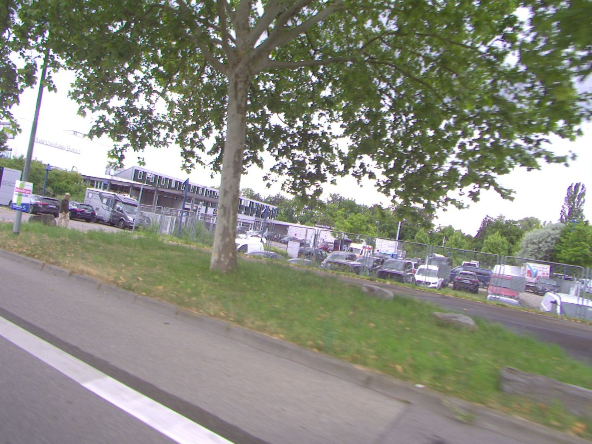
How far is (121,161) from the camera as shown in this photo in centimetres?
1227

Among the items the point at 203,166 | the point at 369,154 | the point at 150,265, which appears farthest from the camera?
the point at 203,166

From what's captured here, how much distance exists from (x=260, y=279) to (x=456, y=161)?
4.81 m

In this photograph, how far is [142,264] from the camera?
8291mm

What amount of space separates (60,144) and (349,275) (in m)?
61.0

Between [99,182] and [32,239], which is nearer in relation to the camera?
[32,239]

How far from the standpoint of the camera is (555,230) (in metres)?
50.2

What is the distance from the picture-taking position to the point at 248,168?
501 inches

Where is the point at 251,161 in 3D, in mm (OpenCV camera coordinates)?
(-1537, -2008, 12731)

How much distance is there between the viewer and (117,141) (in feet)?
39.6

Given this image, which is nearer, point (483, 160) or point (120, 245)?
point (483, 160)

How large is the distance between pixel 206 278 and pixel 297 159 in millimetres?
6649

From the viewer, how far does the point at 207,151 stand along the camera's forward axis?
12.6 m

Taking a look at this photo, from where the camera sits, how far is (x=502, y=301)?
11.9 metres

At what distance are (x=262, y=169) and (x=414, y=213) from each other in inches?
222

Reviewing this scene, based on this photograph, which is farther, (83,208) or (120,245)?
(83,208)

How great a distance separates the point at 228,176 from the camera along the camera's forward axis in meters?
8.33

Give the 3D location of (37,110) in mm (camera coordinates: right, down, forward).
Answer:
(-7598, -3151, 10937)

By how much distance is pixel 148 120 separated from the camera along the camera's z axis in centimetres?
1273

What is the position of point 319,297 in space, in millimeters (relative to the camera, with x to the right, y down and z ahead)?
(473, 1439, 7209)

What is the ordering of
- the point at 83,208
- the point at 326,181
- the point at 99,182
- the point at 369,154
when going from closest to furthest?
the point at 369,154 < the point at 326,181 < the point at 83,208 < the point at 99,182

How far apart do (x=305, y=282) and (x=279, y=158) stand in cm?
463

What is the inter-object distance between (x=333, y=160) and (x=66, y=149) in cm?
6043
